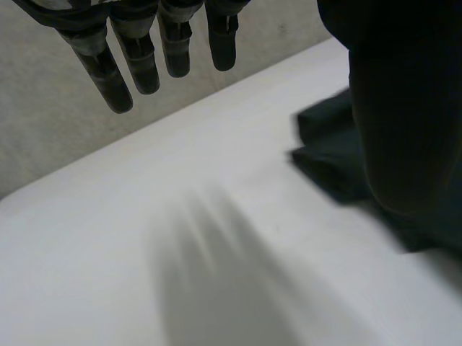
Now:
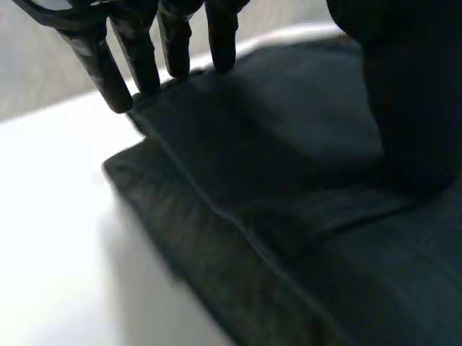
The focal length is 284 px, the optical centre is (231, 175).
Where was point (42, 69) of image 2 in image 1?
[196, 72]
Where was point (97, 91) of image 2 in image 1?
[234, 86]
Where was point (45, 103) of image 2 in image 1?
[196, 99]
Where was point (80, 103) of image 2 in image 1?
[227, 96]
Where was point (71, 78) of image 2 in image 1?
[215, 77]
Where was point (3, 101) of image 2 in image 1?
[170, 100]
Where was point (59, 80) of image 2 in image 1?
[206, 79]
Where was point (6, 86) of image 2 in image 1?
[173, 88]
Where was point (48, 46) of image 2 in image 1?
[201, 53]
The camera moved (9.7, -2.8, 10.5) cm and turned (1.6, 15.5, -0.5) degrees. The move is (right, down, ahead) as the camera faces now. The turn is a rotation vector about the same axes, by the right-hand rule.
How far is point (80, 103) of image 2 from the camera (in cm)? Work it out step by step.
In image 1: (227, 96)
Lens distortion: small
Without the rotation = (227, 96) rotated by (-1.6, -15.5, 0.5) degrees = (149, 101)
Disparity in x = 149 - 80 = 69 px
Pixels from centre = 149 - 231 = -82 px
Depth = (focal length * move right - pixels from centre * move ahead) / disparity = (284 * 9.7 - (-82) * 10.5) / 69 = (2754.8 - (-861)) / 69 = 3615.8 / 69 = 52.4 cm
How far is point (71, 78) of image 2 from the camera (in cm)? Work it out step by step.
In image 1: (215, 77)
Lens distortion: small
Without the rotation = (215, 77) rotated by (-1.6, -15.5, 0.5) degrees = (136, 80)
Disparity in x = 136 - 71 = 65 px
Pixels from centre = 136 - 231 = -95 px
Depth = (focal length * move right - pixels from centre * move ahead) / disparity = (284 * 9.7 - (-95) * 10.5) / 65 = (2754.8 - (-997.5)) / 65 = 3752.3 / 65 = 57.7 cm
